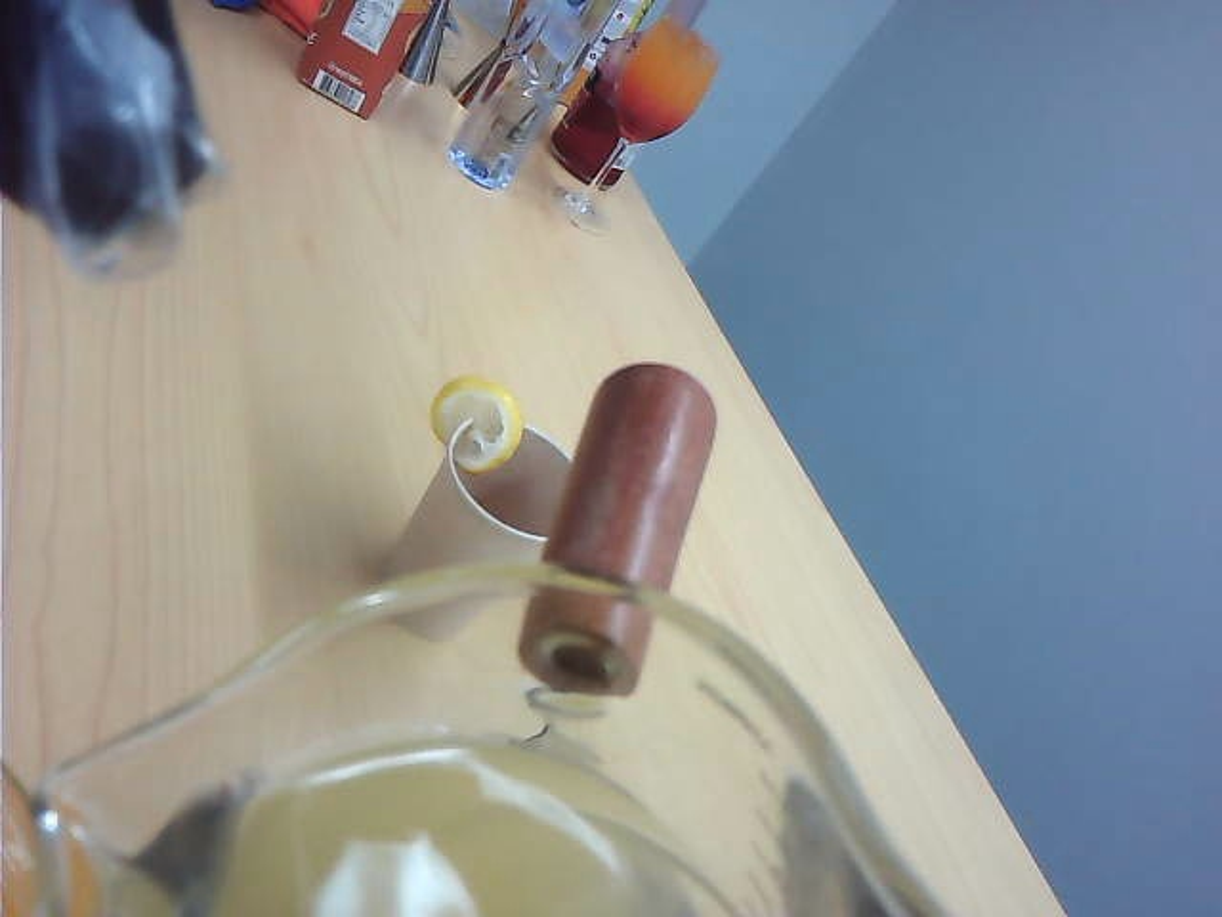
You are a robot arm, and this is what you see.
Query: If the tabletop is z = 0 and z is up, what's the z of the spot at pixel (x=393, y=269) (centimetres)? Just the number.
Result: 0.0
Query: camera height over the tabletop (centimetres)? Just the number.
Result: 32.6
